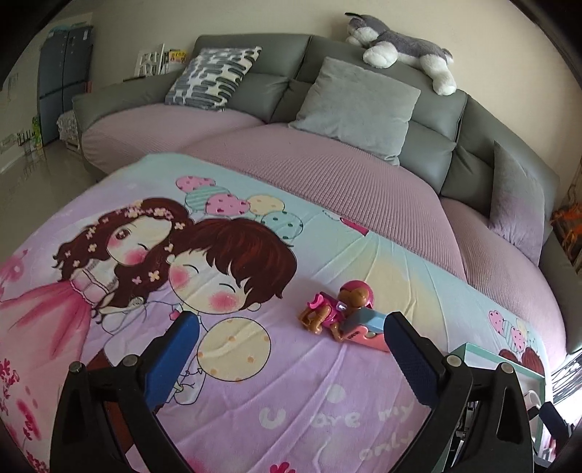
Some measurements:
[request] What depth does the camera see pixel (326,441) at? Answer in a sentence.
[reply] In this image, the depth of pixel (326,441) is roughly 13.5 cm.
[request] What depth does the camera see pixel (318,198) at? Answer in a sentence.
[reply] In this image, the depth of pixel (318,198) is roughly 40.7 cm.
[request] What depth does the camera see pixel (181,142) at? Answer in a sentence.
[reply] In this image, the depth of pixel (181,142) is roughly 53.2 cm.
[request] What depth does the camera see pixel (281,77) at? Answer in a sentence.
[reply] In this image, the depth of pixel (281,77) is roughly 81.2 cm.
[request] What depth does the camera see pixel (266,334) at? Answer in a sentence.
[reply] In this image, the depth of pixel (266,334) is roughly 19.8 cm.
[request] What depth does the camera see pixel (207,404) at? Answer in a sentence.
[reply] In this image, the depth of pixel (207,404) is roughly 14.1 cm.
